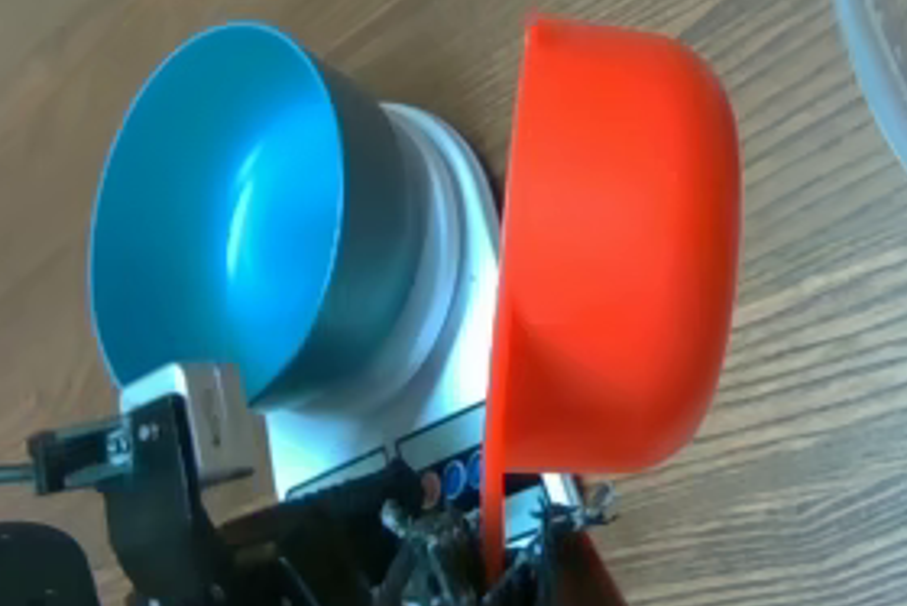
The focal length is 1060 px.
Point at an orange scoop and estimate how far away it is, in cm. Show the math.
Position in the image: (620, 221)
Edges: (500, 296), (729, 315)
Size in the image = sqrt((729 - 500)^2 + (315 - 296)^2) = 230 px
True size ≈ 1.9 cm
Depth = focal length * true size / size in the image = 1060 * 1.9 / 230 = 8.8 cm
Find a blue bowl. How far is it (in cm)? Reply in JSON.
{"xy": [260, 183], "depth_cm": 49.7}
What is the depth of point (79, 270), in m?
0.67
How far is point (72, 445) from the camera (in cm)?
34.2
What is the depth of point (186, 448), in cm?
33.5
